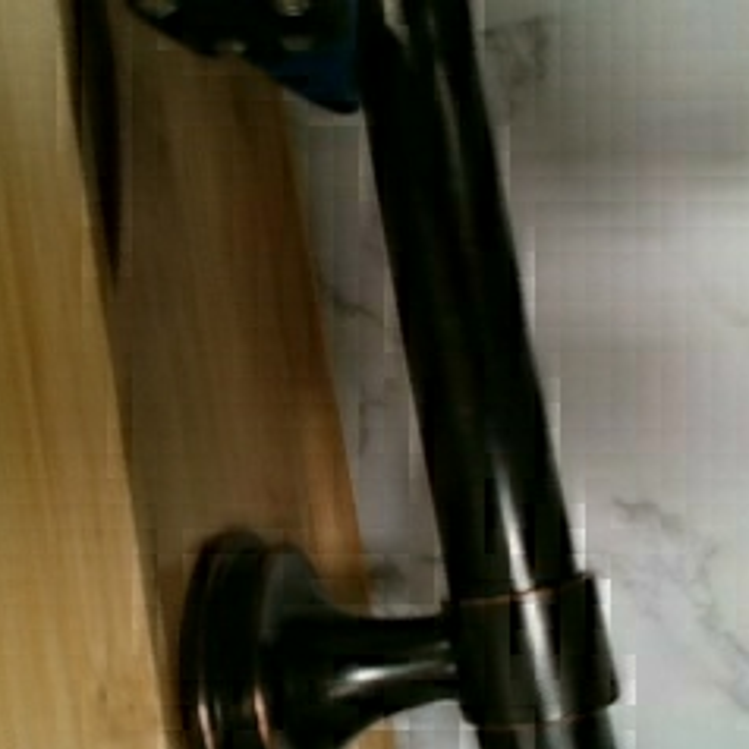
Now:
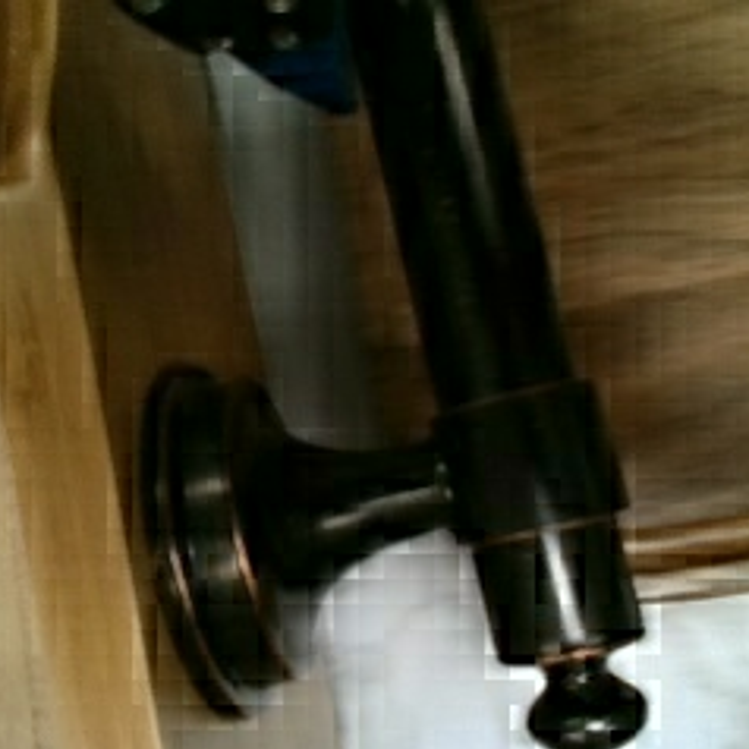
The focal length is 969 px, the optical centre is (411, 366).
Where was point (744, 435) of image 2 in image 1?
out of view
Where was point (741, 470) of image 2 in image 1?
out of view
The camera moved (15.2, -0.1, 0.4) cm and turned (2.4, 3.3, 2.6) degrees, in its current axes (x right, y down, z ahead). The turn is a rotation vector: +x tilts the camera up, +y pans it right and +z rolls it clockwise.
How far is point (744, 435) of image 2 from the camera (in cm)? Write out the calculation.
Same point in image 1: out of view, so can't triangulate
Depth by eye ≈ 20.5 cm
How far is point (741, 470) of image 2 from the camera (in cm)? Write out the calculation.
Same point in image 1: out of view, so can't triangulate
Depth by eye ≈ 20.5 cm
